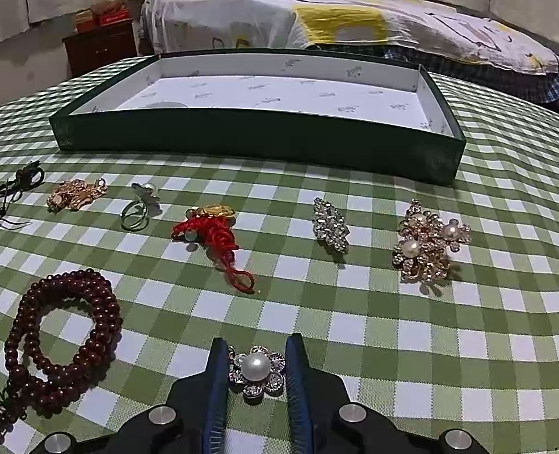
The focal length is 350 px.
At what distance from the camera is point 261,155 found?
23.5 centimetres

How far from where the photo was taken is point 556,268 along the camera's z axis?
15.8 centimetres

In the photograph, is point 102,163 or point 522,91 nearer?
point 102,163

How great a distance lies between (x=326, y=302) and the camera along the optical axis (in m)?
0.145

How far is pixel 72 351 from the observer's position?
12.2cm

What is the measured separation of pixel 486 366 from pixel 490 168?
0.182 meters

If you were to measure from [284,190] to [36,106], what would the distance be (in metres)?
0.446

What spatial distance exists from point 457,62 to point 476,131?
0.646 m

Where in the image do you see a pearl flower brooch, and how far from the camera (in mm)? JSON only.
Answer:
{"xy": [256, 371], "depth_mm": 114}

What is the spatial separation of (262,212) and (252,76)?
0.865 feet

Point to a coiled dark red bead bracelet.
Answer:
(66, 331)

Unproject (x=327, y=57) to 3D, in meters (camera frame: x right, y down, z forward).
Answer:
(0.057, -0.197, 0.366)

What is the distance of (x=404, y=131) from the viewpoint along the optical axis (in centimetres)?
19.7

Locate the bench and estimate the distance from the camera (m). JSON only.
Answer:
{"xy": [509, 336], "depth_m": 0.128}

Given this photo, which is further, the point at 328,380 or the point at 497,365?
the point at 497,365

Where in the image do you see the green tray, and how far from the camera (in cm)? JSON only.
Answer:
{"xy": [253, 141], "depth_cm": 22.9}

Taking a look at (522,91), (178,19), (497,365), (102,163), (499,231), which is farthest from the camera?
(178,19)

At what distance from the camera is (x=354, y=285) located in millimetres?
152

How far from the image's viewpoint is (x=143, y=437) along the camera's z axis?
0.205 feet

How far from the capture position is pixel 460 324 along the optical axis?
0.441 ft

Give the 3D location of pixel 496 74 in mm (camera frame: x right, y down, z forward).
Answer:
(672, -485, 847)
